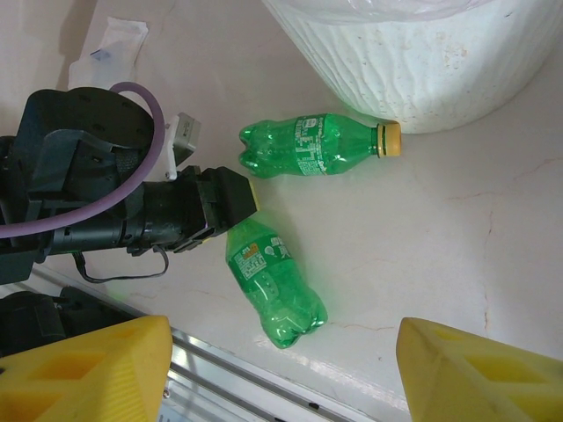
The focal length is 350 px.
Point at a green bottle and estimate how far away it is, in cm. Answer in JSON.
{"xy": [319, 144], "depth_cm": 32.1}
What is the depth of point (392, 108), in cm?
28.7
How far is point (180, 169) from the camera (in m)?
0.46
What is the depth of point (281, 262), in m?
0.33
